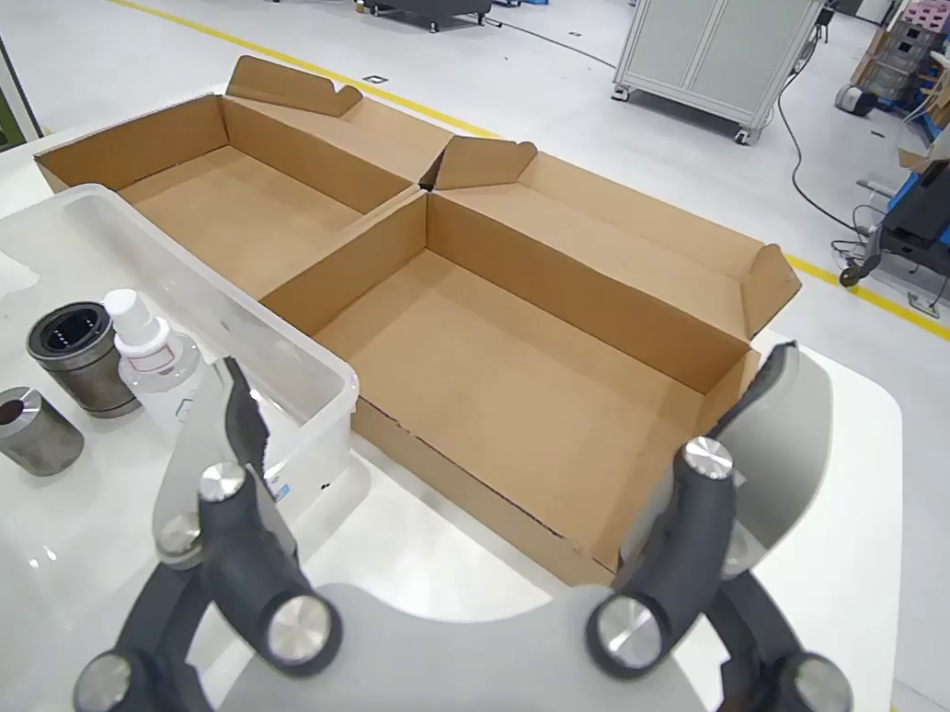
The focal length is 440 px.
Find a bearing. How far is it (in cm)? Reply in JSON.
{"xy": [80, 355], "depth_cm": 27.1}
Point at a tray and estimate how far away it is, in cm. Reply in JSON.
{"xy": [213, 295], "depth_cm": 29.7}
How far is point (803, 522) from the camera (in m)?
0.33
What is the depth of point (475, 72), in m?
2.92
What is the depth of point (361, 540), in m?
0.28
